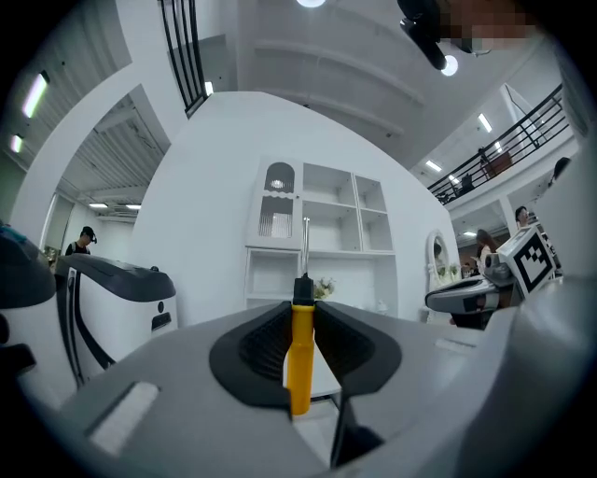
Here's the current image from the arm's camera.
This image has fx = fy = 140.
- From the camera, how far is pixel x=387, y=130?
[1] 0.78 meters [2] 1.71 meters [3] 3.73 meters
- 3
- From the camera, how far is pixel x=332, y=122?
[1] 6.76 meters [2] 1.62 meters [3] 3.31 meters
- 2
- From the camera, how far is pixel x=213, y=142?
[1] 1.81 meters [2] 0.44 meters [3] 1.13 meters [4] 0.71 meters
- 3
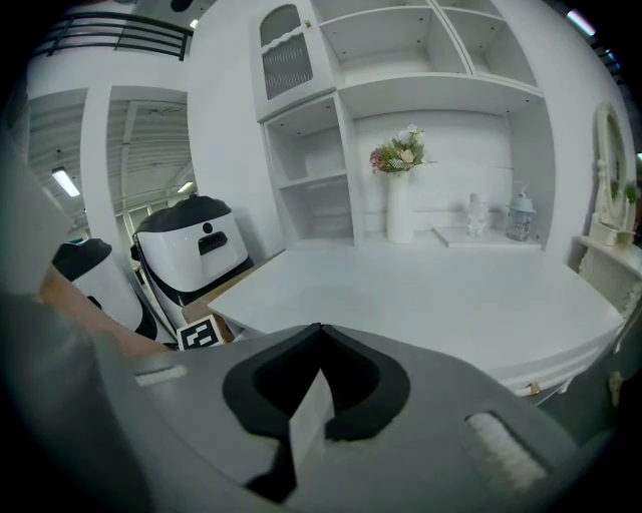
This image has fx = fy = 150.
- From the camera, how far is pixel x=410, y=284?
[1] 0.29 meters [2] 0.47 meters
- 1
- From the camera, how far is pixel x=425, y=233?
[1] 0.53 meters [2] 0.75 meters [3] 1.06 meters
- 1
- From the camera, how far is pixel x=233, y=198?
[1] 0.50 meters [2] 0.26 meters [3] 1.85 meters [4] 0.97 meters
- 4
